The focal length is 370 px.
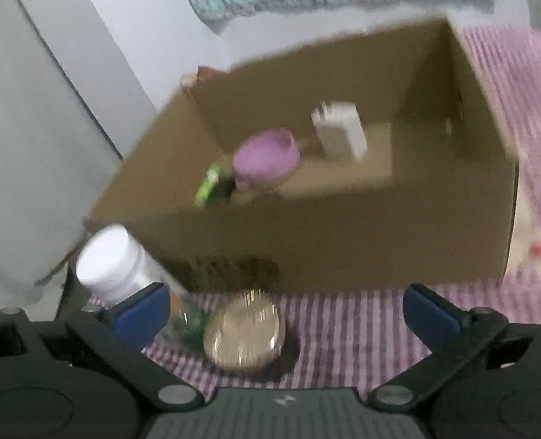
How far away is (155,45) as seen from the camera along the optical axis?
1125 mm

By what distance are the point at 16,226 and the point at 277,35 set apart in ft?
4.096

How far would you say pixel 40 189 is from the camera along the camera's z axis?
1.105m

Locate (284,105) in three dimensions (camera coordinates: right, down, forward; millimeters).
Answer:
(14, -125, 391)

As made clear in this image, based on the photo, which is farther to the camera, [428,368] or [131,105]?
[131,105]

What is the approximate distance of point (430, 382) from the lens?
0.061 metres

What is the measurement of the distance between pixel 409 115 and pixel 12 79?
1.237 meters

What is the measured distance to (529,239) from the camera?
0.702 ft

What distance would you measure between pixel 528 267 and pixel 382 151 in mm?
189

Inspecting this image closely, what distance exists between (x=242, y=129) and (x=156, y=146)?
0.395 ft

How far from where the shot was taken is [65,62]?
3.442 ft

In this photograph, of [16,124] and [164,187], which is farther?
[16,124]

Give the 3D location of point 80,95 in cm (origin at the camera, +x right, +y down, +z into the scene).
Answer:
(-68.3, -43.7, 114.3)

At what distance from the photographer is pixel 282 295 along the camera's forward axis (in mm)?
267

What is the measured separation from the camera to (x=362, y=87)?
14.11 inches

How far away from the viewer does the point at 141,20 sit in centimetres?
106.0

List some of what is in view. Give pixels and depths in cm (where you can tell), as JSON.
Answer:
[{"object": "white-lidded bottle", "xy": [111, 264], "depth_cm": 20.5}, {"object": "white charger plug", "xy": [340, 131], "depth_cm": 33.2}, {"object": "gold-lidded jar", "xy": [244, 335]}, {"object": "open cardboard box", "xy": [330, 220]}, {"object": "pink bowl", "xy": [264, 156], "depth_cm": 36.5}]
